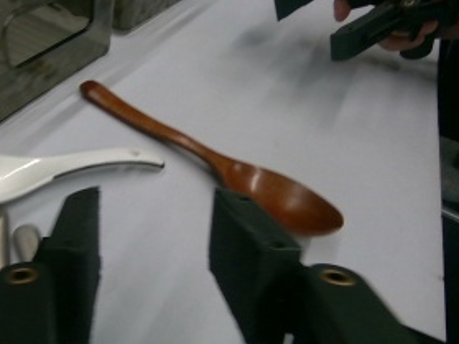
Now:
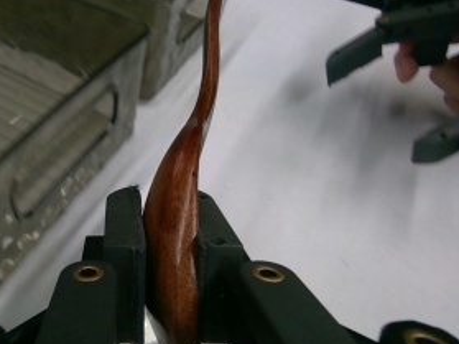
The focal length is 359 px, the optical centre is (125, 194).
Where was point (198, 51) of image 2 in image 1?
[170, 8]
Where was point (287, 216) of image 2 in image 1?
[232, 111]
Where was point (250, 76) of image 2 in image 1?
[214, 27]
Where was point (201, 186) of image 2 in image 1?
[162, 88]
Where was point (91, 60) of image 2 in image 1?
out of view
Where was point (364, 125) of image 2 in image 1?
[306, 64]
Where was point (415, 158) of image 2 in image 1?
[331, 60]
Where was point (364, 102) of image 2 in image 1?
[308, 50]
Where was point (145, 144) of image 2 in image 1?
[119, 59]
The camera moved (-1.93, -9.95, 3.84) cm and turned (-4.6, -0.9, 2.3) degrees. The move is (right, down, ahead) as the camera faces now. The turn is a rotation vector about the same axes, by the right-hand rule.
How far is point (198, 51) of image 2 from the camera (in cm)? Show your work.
Match in image 1: (170, 8)
Lens distortion: small
With the camera's turn undone = (170, 8) rotated by (4.6, 0.9, -2.3) degrees = (170, -33)
Disparity in y = -33 − 51 = -84 px
Pixels from centre = -33 − 194 = -227 px
Depth = (focal length × move down − pixels from centre × move ahead) ÷ disparity = (359 × (-9.95) − (-227) × 3.84) ÷ (-84) = (-3572.05 − (-871.68)) ÷ (-84) = -2700.37 ÷ (-84) = 32.1 cm
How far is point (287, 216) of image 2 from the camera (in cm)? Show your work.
Match in image 1: (232, 111)
Lens distortion: small
With the camera's turn undone = (232, 111) rotated by (4.6, 0.9, -2.3) degrees = (237, 75)
Disparity in y = 75 − 216 = -141 px
Pixels from centre = 75 − 194 = -119 px
Depth = (focal length × move down − pixels from centre × move ahead) ÷ disparity = (359 × (-9.95) − (-119) × 3.84) ÷ (-141) = (-3572.05 − (-456.96)) ÷ (-141) = -3115.09 ÷ (-141) = 22.1 cm
